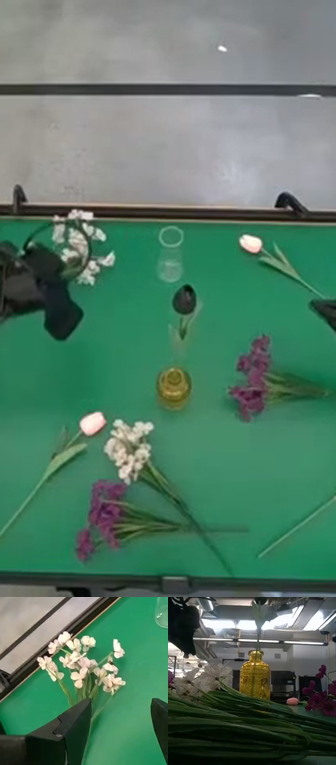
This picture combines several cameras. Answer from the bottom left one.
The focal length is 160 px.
which way to nudge the arm for the white flowers at (84, 667), left or right
1: right
2: left
2
Robot, how far forward along the gripper's axis is the white flowers at (84, 667) from your fingertips?
1: 40.7 centimeters
2: 19.0 centimeters
3: 8.9 centimeters
2
